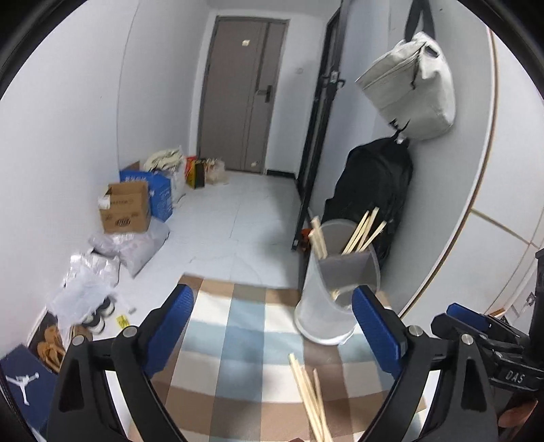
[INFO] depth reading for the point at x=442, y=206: 35.4cm
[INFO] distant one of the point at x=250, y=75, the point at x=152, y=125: the point at x=250, y=75
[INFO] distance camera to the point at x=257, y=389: 23.0cm
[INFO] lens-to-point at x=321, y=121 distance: 85.7cm
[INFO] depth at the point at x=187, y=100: 177.4cm
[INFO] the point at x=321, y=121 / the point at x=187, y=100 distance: 169.3cm
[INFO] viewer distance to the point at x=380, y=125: 62.8cm
